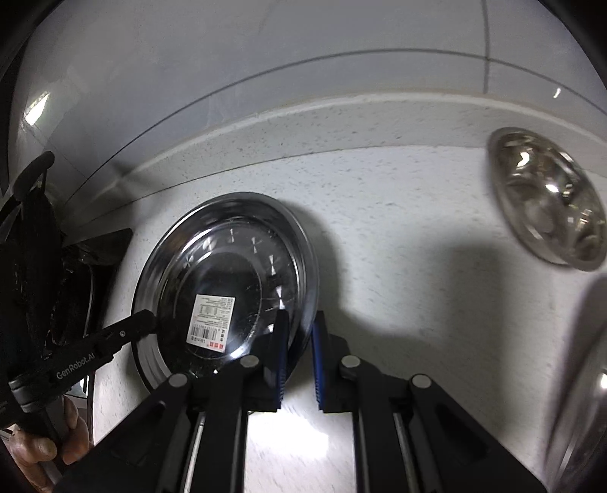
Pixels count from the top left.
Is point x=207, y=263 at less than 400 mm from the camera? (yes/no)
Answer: Yes.
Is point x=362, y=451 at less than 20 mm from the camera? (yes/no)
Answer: No.
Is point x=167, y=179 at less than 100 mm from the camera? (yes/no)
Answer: No.
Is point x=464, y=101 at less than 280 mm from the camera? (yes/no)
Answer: Yes.
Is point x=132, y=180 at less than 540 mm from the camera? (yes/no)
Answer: Yes.
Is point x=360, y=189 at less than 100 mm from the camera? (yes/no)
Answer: No.
